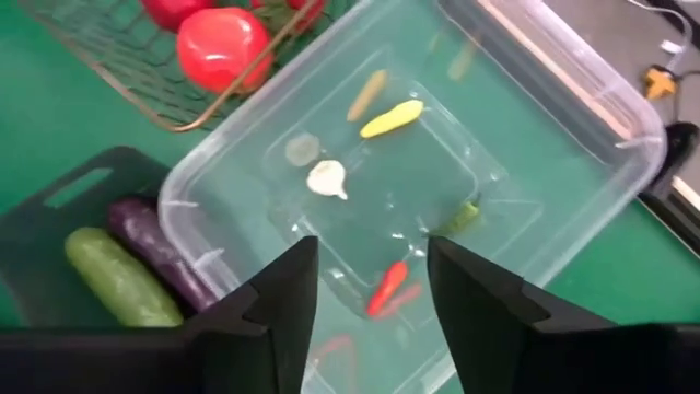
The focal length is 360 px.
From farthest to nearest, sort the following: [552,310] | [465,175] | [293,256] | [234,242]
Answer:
[465,175] > [234,242] > [293,256] > [552,310]

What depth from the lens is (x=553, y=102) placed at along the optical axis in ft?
1.15

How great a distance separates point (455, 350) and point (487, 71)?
34.0 cm

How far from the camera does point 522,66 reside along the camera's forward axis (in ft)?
1.16

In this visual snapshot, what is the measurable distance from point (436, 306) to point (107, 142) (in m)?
0.39

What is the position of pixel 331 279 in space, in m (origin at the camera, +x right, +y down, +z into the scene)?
(-0.017, 0.079, 0.343)

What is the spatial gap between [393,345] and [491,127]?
232mm

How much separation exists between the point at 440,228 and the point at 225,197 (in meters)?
0.20

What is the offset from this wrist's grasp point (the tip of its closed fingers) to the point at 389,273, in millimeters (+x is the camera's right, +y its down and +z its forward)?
(28, 53, 228)

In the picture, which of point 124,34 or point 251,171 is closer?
point 251,171

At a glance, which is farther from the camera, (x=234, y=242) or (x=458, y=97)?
(x=458, y=97)

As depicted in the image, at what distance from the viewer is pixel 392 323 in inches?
13.29

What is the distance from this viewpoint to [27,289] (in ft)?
0.92

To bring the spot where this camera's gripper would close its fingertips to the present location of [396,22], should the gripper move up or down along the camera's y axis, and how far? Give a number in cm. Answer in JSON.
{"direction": "up", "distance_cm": 13.7}

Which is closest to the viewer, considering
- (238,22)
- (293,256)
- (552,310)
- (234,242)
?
(552,310)

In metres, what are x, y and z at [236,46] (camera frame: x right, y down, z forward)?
(-0.098, -0.131, 0.312)

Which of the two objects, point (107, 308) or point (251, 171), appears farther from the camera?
point (107, 308)

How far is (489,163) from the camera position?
13.85 inches

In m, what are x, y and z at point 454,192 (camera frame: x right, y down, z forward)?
(0.103, -0.004, 0.350)

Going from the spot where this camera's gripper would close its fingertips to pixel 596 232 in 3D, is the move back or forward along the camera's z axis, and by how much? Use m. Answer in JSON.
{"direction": "forward", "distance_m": 0.091}

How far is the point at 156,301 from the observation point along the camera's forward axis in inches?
12.01

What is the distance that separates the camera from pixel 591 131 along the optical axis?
0.34 meters

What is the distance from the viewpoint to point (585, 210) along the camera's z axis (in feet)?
0.68

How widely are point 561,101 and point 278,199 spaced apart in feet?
0.95

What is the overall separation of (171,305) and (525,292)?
1.036ft

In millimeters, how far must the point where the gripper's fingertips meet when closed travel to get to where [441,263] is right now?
20

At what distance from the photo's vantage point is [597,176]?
344 millimetres
